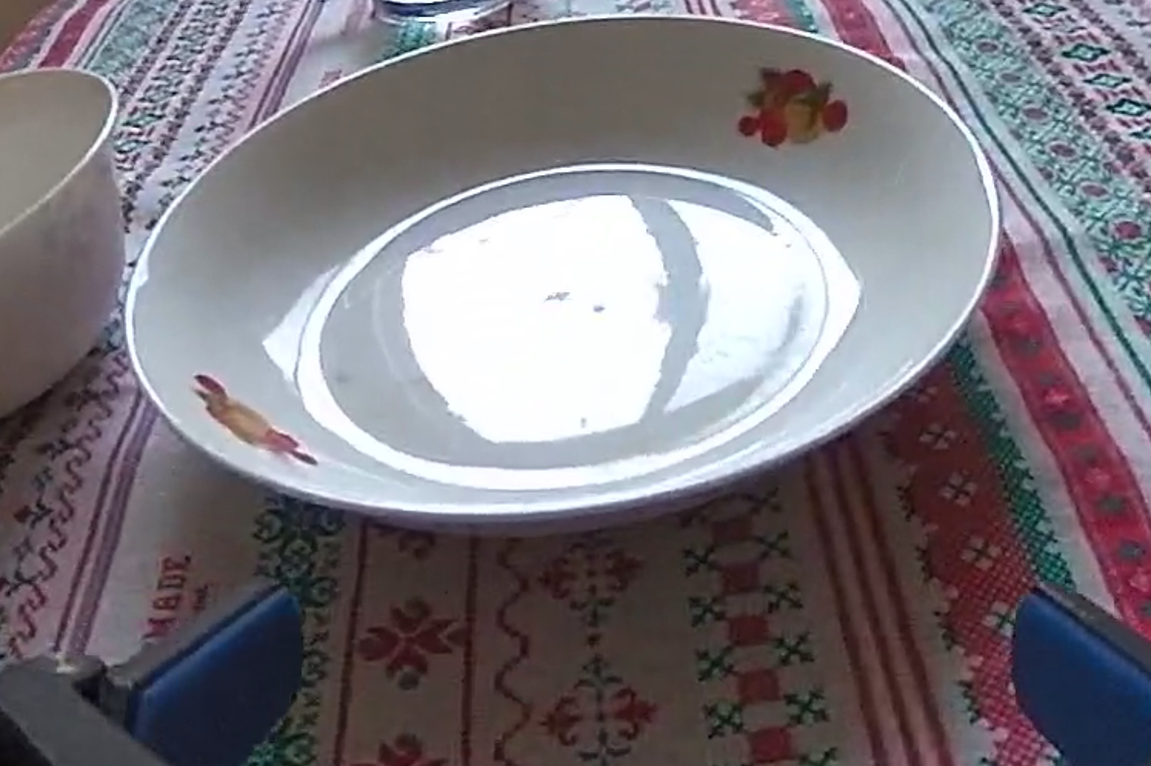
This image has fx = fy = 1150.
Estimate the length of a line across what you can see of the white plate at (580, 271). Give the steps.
Real span ≈ 17.2 cm
Opposite edges: (129, 349), (997, 199)
Span in the image = √((997 - 129)² + (349 - 199)²) = 881 px
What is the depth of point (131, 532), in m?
0.212
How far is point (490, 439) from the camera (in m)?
0.225
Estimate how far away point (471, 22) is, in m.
0.392
